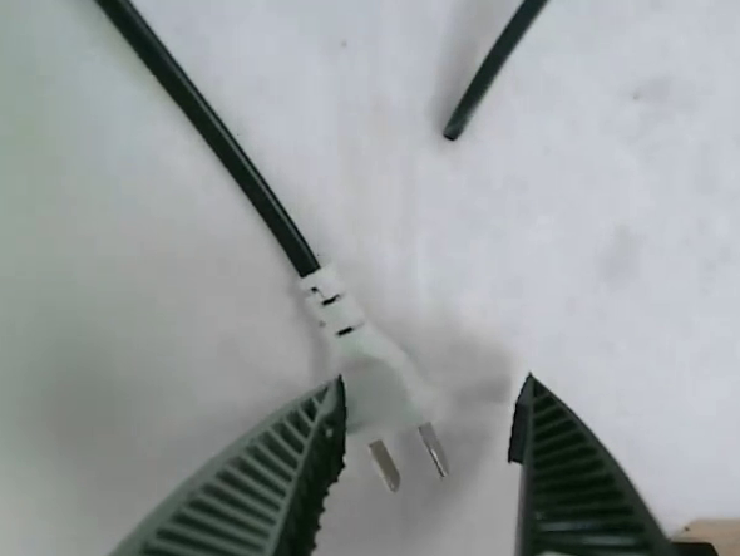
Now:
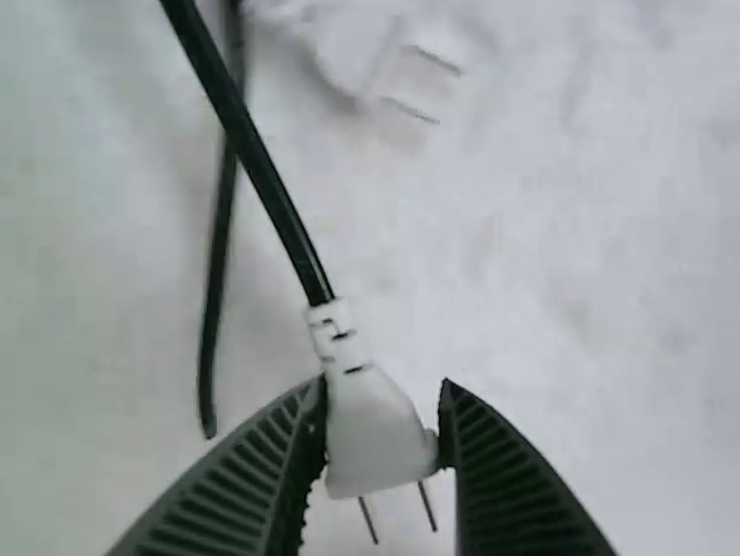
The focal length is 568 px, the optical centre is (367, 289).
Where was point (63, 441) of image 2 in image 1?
[142, 143]
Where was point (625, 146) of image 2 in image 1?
out of view
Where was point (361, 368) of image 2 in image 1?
moved
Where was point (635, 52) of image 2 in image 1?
out of view
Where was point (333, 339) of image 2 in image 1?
moved
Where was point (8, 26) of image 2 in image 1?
out of view
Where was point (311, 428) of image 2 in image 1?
on the gripper
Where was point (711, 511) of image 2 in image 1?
out of view
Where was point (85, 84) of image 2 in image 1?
out of view
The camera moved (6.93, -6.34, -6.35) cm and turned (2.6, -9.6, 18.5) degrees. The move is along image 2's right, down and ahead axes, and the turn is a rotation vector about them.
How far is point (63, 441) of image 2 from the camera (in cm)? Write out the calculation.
In image 1: (142, 143)
Lens distortion: small
Corrected for the turn = (142, 143) rotated by (-2.6, 9.6, -18.5) degrees = (218, 236)
Disparity in y = 236 - 441 = -205 px
Pixels from centre = 236 - 289 = -53 px
Depth = (focal length * move down - pixels from centre * move ahead) / disparity = (568 * (-6.34) - (-53) * (-6.35)) / (-205) = (-3601.12 - 336.55) / (-205) = -3937.67 / (-205) = 19.2 cm
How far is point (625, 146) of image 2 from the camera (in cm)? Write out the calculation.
In image 1: out of view, so can't triangulate
Estimated depth: about 15.1 cm
